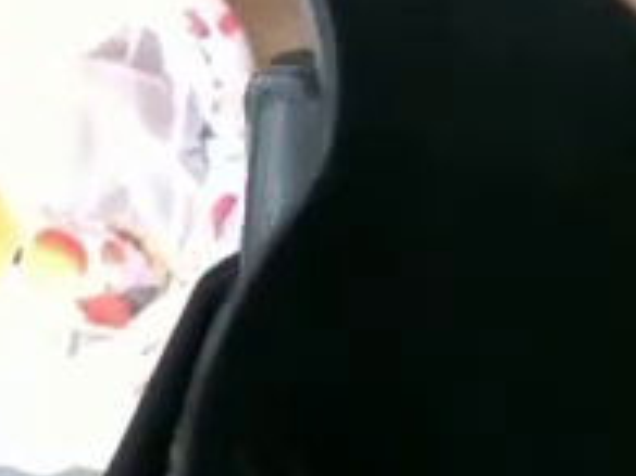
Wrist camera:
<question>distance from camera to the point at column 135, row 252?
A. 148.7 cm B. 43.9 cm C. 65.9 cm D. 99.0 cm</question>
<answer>C</answer>
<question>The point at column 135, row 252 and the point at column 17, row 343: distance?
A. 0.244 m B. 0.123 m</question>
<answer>B</answer>
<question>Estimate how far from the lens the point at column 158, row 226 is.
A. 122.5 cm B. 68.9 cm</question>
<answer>B</answer>
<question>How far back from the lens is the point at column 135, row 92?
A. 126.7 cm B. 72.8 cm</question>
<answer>B</answer>
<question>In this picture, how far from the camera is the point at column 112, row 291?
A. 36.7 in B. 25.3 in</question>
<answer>B</answer>
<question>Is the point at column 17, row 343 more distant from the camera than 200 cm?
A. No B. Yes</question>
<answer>A</answer>
